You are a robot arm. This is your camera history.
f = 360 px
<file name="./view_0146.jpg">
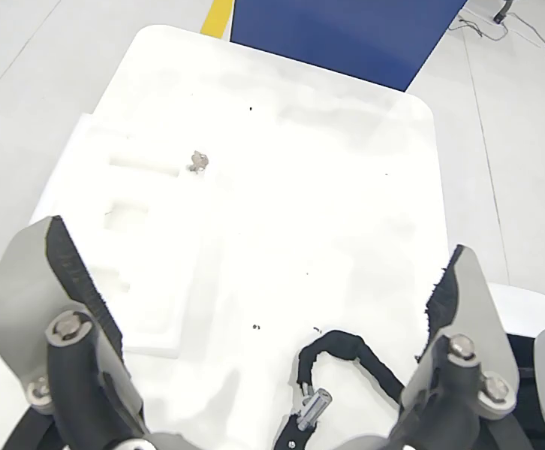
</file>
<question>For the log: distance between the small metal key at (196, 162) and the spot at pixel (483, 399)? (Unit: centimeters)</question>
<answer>That's roughly 48cm.</answer>
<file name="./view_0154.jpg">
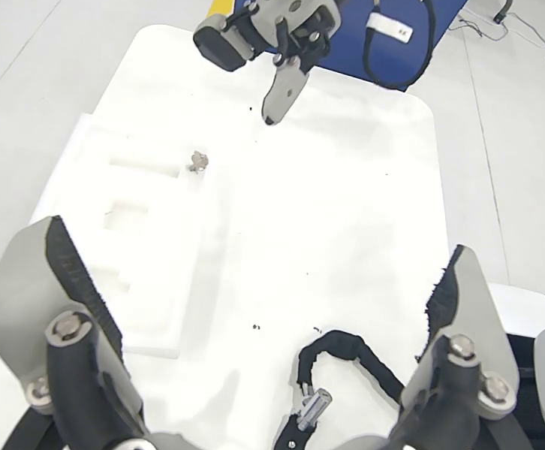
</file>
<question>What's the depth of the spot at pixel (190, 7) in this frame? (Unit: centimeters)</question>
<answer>I'd say 168cm.</answer>
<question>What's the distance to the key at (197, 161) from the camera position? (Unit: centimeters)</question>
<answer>Roughly 51cm from the viewpoint.</answer>
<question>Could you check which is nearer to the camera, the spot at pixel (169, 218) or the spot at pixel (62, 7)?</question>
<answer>The spot at pixel (169, 218).</answer>
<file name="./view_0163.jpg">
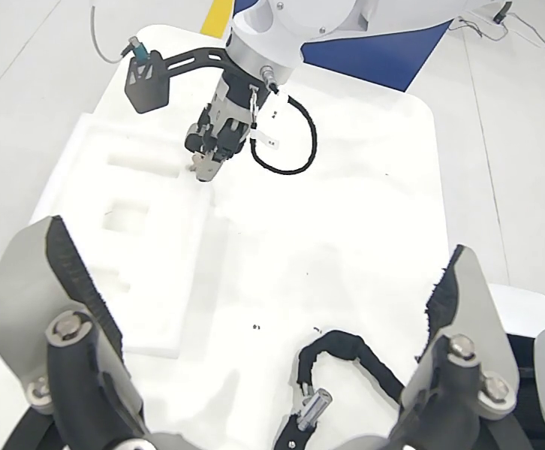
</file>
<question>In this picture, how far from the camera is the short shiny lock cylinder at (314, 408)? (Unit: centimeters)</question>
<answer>It's 37cm away.</answer>
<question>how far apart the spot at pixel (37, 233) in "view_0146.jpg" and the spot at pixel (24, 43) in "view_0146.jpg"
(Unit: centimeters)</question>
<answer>It comes to 174cm.</answer>
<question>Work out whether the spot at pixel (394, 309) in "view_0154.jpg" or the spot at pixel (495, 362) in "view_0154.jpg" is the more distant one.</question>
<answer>It would be the spot at pixel (394, 309) in "view_0154.jpg".</answer>
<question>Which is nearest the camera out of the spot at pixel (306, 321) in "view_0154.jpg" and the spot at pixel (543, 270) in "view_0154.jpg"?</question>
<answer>I'd say the spot at pixel (306, 321) in "view_0154.jpg".</answer>
